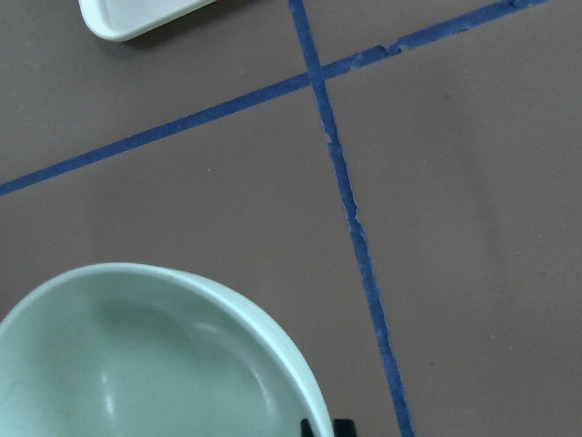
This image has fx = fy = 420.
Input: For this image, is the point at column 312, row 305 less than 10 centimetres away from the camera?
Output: no
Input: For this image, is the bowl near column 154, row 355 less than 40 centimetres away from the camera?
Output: yes
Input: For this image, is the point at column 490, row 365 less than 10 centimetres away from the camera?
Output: no
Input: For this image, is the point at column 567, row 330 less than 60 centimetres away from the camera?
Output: yes
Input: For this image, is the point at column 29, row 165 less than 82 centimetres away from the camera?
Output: yes
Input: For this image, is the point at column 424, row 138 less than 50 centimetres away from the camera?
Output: yes
